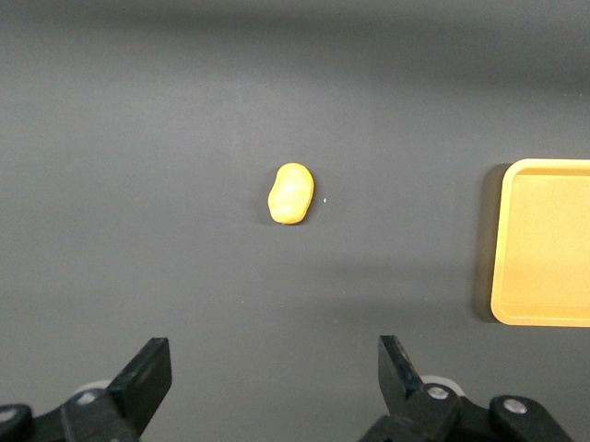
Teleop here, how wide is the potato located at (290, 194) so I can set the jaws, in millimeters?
63
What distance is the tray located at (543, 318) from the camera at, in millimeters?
558
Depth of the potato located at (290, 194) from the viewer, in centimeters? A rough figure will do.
53
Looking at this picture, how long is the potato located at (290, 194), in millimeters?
94
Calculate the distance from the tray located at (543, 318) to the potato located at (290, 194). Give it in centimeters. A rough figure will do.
44
